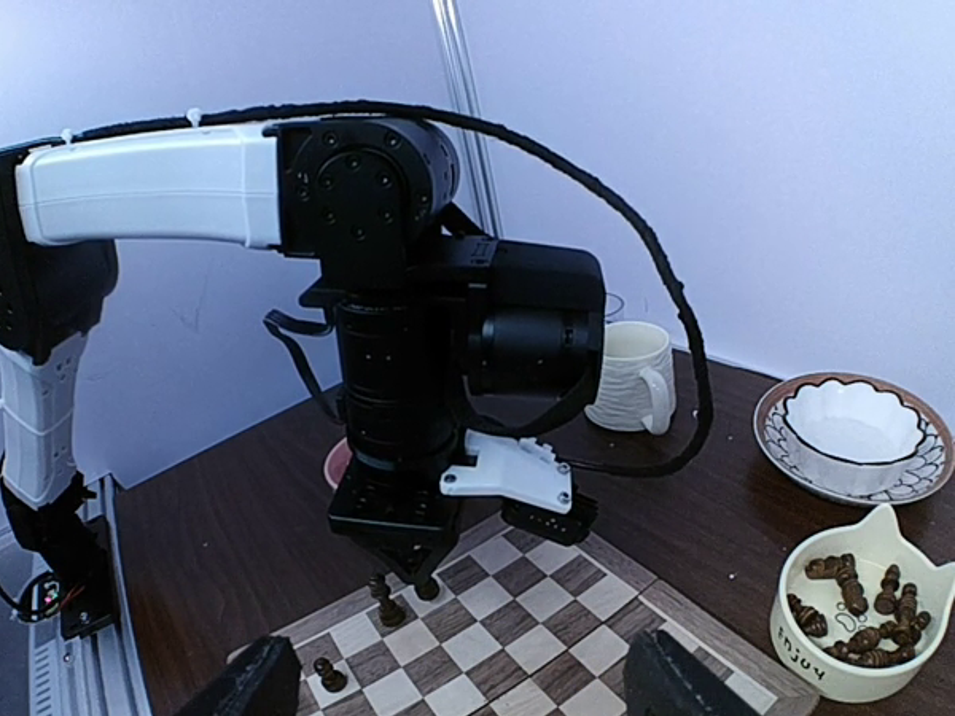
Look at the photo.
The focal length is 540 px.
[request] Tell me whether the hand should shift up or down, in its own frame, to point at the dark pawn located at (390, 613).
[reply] down
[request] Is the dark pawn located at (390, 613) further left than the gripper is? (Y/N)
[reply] Y
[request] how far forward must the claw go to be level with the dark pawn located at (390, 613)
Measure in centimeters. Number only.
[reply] 19.2
